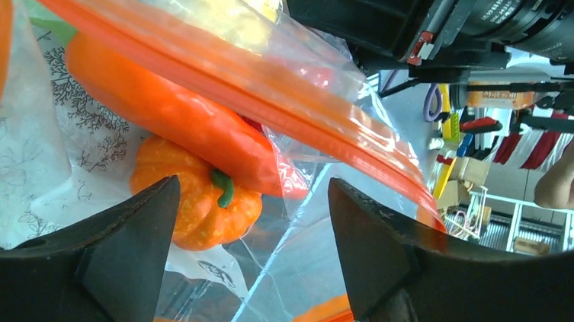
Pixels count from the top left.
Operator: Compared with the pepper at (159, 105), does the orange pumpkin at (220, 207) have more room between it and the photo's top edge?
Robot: yes
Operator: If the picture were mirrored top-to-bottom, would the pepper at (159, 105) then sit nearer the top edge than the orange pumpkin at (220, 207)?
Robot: no
